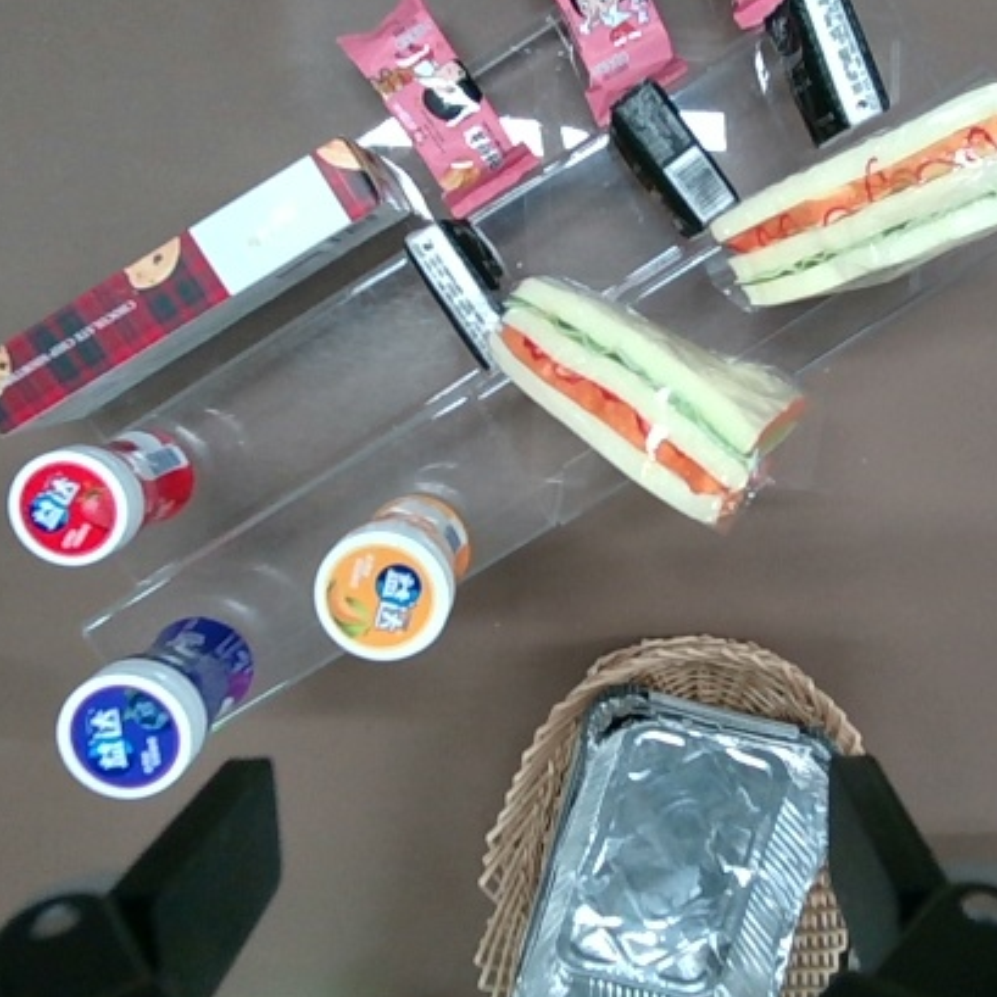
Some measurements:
[INFO] Gripper-view vertical move to the sandwich seen at (683,418): Up.
[INFO] the sandwich seen at (683,418) left-right relation to gripper: Right.
[INFO] TCP to the sandwich seen at (683,418) along tool axis: 21.7 cm.
